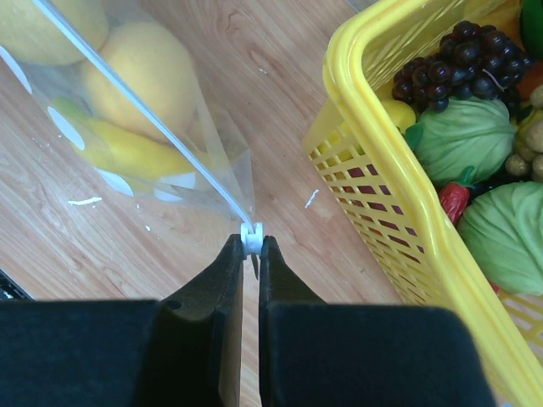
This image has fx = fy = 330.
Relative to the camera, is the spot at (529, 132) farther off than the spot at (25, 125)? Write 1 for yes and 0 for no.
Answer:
0
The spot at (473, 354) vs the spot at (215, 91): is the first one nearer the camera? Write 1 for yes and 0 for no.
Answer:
1
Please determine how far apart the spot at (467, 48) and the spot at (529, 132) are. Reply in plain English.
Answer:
Straight line: 89 mm.
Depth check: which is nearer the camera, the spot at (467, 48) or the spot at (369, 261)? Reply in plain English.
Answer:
The nearer one is the spot at (467, 48).
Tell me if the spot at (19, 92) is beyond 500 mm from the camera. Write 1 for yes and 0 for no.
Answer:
0
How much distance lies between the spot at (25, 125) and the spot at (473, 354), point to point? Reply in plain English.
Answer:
I'd say 424 mm.
